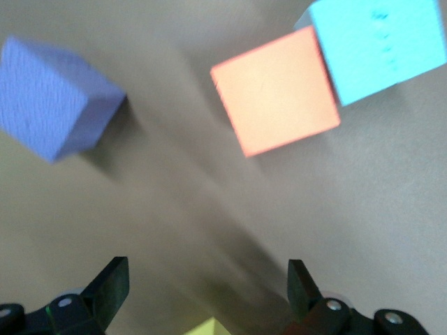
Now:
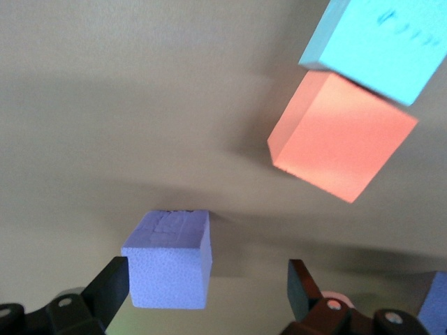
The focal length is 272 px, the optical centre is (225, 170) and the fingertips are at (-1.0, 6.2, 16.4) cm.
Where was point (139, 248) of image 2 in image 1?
[29, 51]
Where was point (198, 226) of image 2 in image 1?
[105, 94]
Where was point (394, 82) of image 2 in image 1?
[346, 75]
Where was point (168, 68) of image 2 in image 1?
out of view
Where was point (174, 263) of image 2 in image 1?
[54, 95]
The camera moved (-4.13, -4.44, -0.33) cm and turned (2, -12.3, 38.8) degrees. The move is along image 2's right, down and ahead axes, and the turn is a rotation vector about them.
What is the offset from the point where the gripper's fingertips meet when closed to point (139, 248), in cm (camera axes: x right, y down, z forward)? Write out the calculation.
Match in image 1: (29, 51)
Lens distortion: small
Without the rotation = (29, 51) rotated by (-2, 12.3, -38.8) degrees = (82, 187)
Shift in y = 187 - 248 = -61 px
Pixels from centre = 187 - 170 = 17 px
Depth = (focal length * move down - pixels from centre * move ahead) / shift = (272 * (-4.44) - 17 * (-0.33)) / (-61) = (-1207.68 - (-5.61)) / (-61) = -1202.07 / (-61) = 19.7 cm
Right of the camera = (x - centre x) * depth / focal length = (139 - 225) * 19.7 / 272 = -6.2 cm
Down from the camera = (y - centre y) * depth / focal length = (248 - 170) * 19.7 / 272 = 5.6 cm
From the fingertips = (right, down, depth) - fingertips = (-6.2, 5.6, 19.7) - (-1.0, 6.2, 16.4) = (-5.2, -0.6, 3.3) cm
Is that point where the fingertips would close? no
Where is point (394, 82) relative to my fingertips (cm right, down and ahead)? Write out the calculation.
Match in image 1: (346, 75)
Lens distortion: small
Without the rotation = (346, 75) rotated by (-2, 12.3, -38.8) degrees = (321, -2)
Shift in y = -2 - 82 = -84 px
Pixels from centre = -2 - 170 = -172 px
Depth = (focal length * move down - pixels from centre * move ahead) / shift = (272 * (-4.44) - (-172) * (-0.33)) / (-84) = (-1207.68 - 56.76) / (-84) = -1264.44 / (-84) = 15.1 cm
Right of the camera ≈ 9.5 cm
Down from the camera ≈ -5.0 cm
From the fingertips = (right, down, depth) - fingertips = (9.5, -5.0, 15.1) - (-1.0, 6.2, 16.4) = (10.5, -11.2, -1.3) cm
Is that point where the fingertips would close? no
